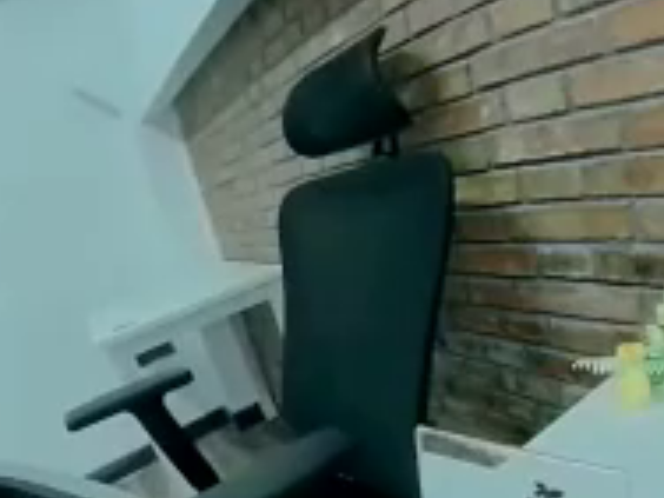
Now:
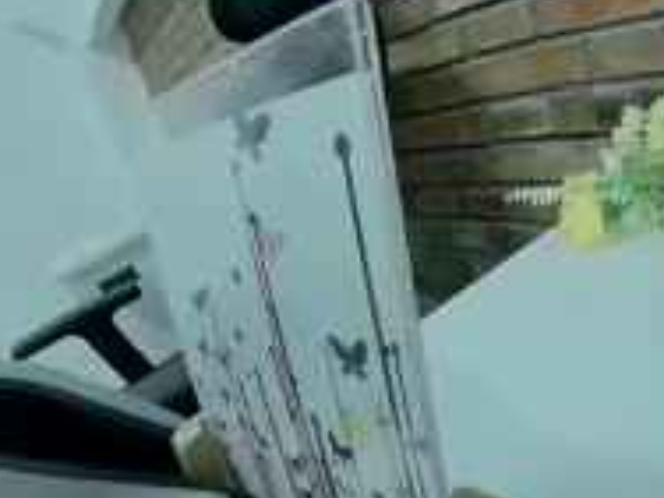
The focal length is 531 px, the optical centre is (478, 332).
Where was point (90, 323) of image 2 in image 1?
[141, 402]
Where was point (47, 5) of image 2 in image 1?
[106, 76]
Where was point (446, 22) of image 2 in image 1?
[505, 170]
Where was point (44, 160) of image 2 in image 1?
[88, 223]
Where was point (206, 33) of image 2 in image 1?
[267, 133]
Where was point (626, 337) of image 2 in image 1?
out of view
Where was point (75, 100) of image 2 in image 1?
[125, 170]
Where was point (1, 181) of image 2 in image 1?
[45, 238]
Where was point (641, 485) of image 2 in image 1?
out of view
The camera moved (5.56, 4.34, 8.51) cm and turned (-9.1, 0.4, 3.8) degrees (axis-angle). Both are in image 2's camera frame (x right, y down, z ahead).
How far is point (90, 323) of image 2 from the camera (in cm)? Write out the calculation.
Same point in image 1: (141, 402)
Lens distortion: too large to triangulate
Depth ≈ 79.7 cm
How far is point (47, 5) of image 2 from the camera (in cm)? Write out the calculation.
Same point in image 1: (106, 76)
Lens distortion: too large to triangulate
Depth ≈ 154.7 cm
